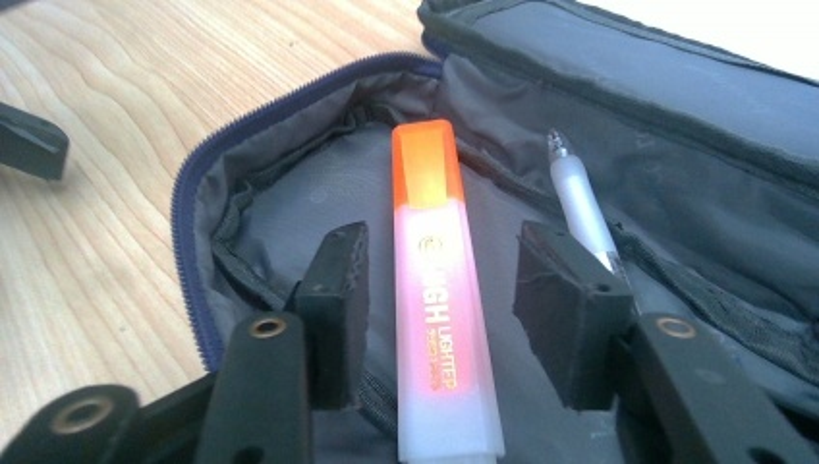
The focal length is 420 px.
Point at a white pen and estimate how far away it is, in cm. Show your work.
Position in the image: (580, 207)
Opposite edges: (565, 217), (597, 204)
Apparent span = sqrt((597 - 565)^2 + (217 - 204)^2) = 35 px
Real span: about 1.1 cm
Distance = focal length * real span / apparent span = 420 * 1.1 / 35 = 13.2 cm
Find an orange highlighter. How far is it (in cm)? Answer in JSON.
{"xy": [439, 319], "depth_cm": 11.5}
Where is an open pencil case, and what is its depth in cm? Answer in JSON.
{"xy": [290, 194], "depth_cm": 16.4}
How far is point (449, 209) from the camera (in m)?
0.136
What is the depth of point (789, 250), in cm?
12.2
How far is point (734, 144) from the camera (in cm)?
12.4
